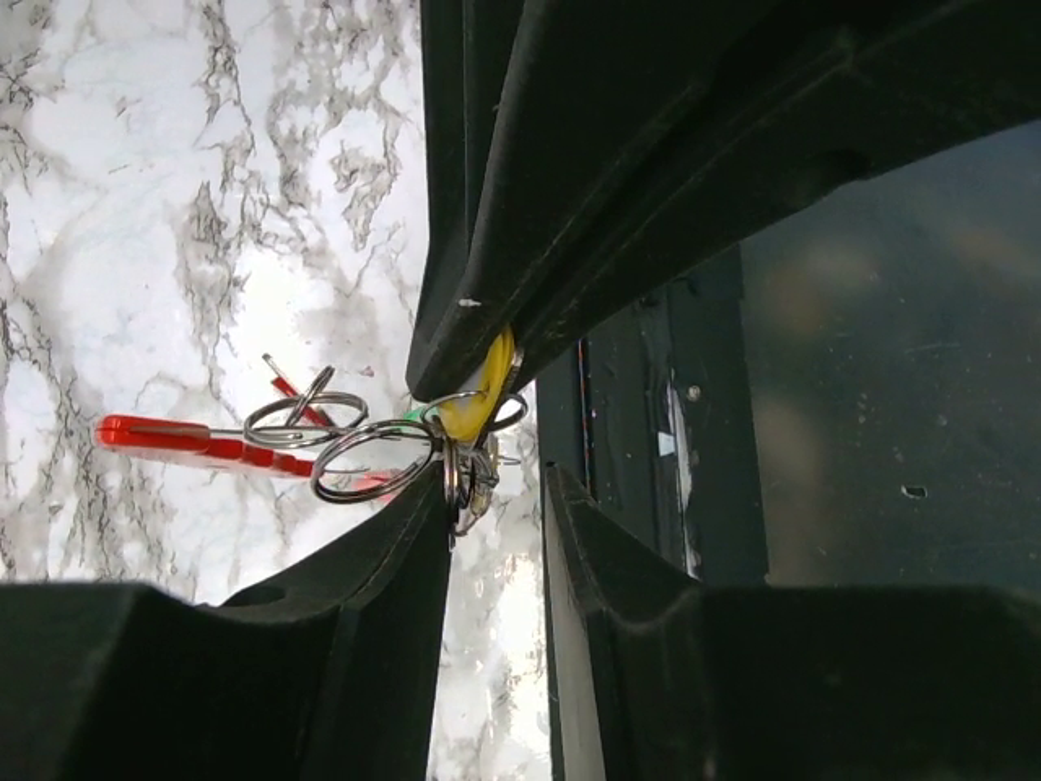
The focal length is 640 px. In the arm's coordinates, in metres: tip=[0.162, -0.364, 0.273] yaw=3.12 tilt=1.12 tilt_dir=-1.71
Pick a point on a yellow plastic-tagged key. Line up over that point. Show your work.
Yellow plastic-tagged key: pixel (464, 415)
Spot straight below the gripper: (418, 520)
Offset right in the image ≈ -0.014 m (measured in the arm's xy plane; from this camera angle, the point appears right of the landing spot)
Offset up in the image ≈ 0.006 m
Image right, in the arm's axes = (cos(yaw), sin(yaw)) = (cos(3.12), sin(3.12)) = (-1.000, 0.022)
Image up, in the arm's axes = (-sin(yaw), cos(yaw)) = (-0.022, -1.000)
Move = offset right × image right + offset up × image up = -0.014 × (-1.000, 0.022) + 0.006 × (-0.022, -1.000) = (0.014, -0.006) m
Goal = tip + move = (0.162, -0.364) + (0.014, -0.006) = (0.176, -0.370) m
Distance to move = √(0.014² + (-0.006)²) = 0.015 m
Lined up already (within 0.02 m)? 0.015 < 0.02, so yes
